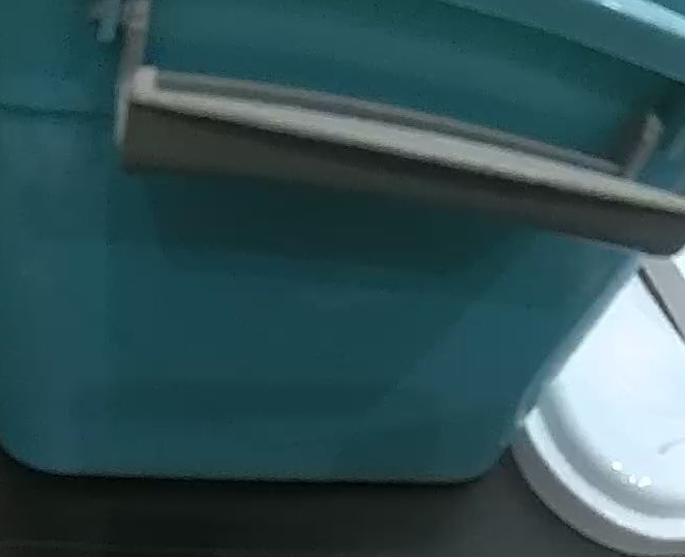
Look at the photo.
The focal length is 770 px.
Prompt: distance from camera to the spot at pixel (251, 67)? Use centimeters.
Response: 12.2 cm

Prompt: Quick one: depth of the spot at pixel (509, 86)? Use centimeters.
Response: 12.9 cm

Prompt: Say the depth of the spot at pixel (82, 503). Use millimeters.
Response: 189 mm

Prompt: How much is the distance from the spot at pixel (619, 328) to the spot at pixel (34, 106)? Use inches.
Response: 9.3 in

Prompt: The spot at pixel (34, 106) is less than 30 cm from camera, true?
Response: yep

